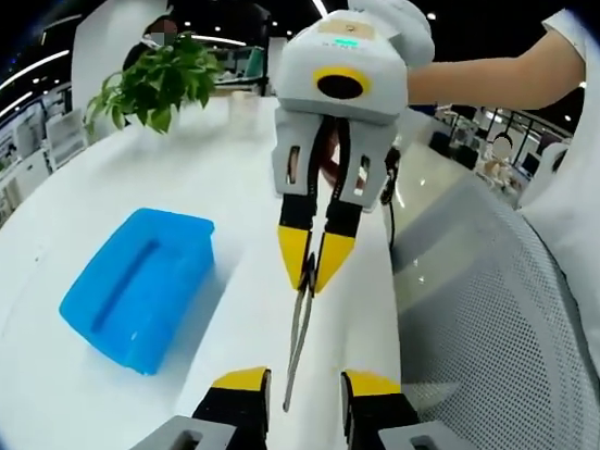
[INFO] viewer distance to the surface at (458, 140): 406 cm
[INFO] viewer distance to the surface at (424, 367): 18 cm
[INFO] viewer distance to the surface at (505, 266): 16 cm
[INFO] viewer distance to the surface at (474, 229): 22 cm
[INFO] viewer distance to the surface at (415, 304): 25 cm
[INFO] viewer distance to the surface at (466, 419): 10 cm
[INFO] the surface at (239, 419) camera range: 5 cm
[INFO] direct distance the surface at (474, 229)–the surface at (466, 419): 21 cm
